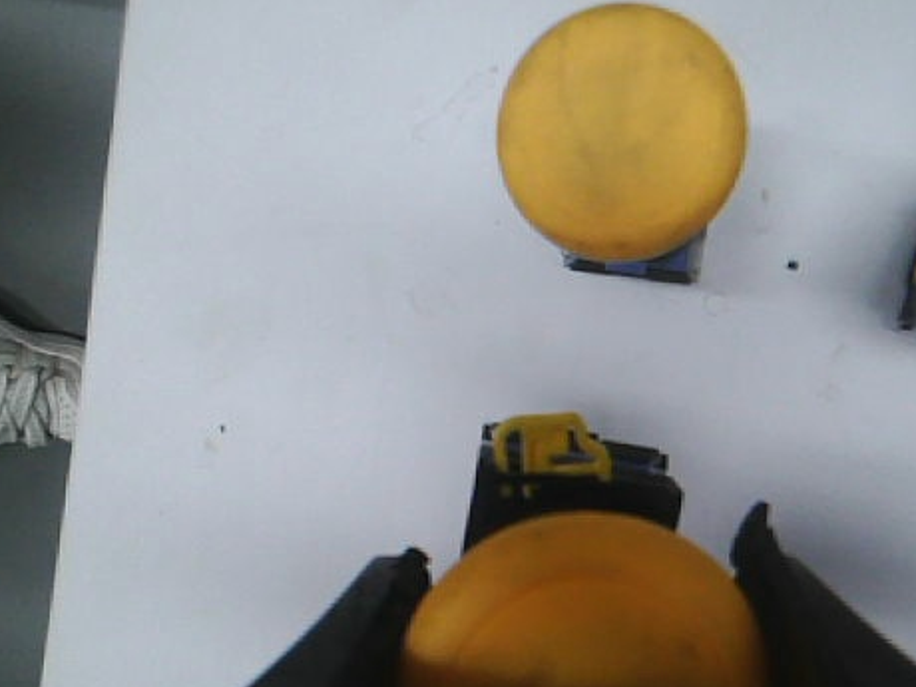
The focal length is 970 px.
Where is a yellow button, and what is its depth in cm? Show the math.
Location: (624, 108)
Opposite edges: (498, 132), (745, 132)
Size in pixels = 745 − 498 = 247 px
True size ≈ 3.8 cm
Depth = focal length × true size / size in pixels = 970 × 3.8 / 247 = 14.9 cm
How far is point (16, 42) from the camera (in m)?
1.033
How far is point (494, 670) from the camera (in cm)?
10.0
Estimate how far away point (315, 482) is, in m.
0.237
